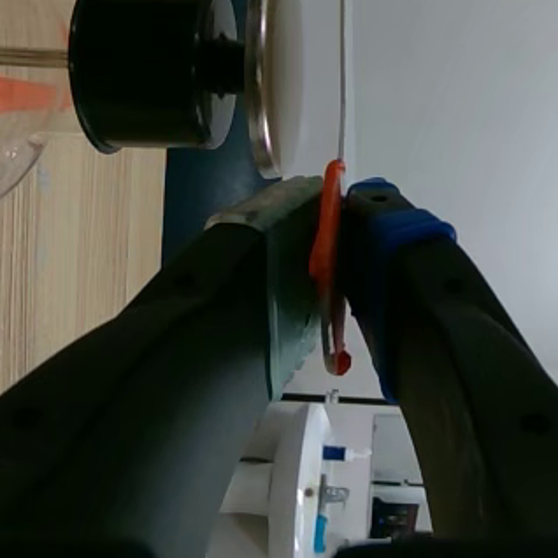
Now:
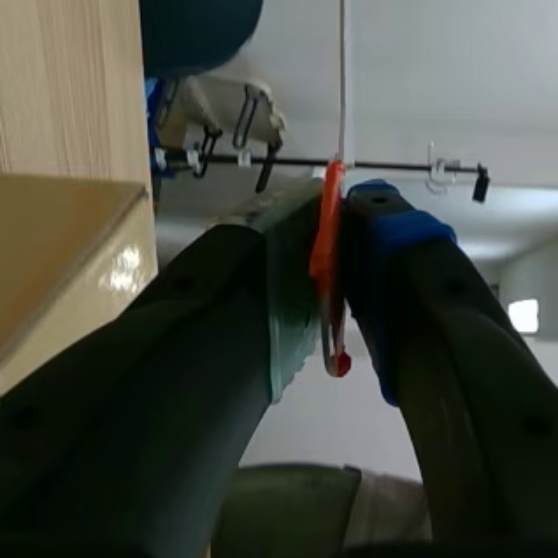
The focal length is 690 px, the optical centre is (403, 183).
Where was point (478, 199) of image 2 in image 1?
hidden
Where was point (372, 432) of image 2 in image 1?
out of view
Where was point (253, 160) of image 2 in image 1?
hidden
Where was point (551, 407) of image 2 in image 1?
on the gripper
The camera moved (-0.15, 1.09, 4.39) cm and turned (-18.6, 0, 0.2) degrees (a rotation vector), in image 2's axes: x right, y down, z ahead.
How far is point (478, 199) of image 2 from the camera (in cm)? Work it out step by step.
Match in image 1: hidden, so can't triangulate
Estimated depth ≈ 192.4 cm
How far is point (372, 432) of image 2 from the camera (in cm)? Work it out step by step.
Match in image 1: out of view, so can't triangulate
Estimated depth ≈ 234.7 cm
